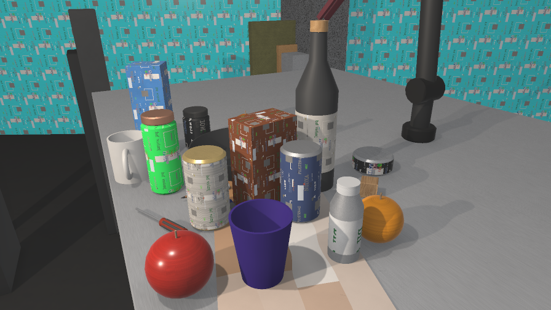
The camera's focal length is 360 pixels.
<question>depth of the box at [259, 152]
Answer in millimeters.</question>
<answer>560 millimetres</answer>
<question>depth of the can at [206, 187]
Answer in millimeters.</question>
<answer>531 millimetres</answer>
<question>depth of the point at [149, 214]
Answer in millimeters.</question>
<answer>597 millimetres</answer>
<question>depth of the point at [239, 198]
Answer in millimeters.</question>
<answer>619 millimetres</answer>
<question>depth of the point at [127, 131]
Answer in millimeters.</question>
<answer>750 millimetres</answer>
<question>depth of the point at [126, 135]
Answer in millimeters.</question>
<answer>752 millimetres</answer>
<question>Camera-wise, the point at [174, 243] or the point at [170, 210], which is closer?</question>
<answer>The point at [174, 243]</answer>
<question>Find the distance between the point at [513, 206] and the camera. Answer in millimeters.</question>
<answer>626 millimetres</answer>
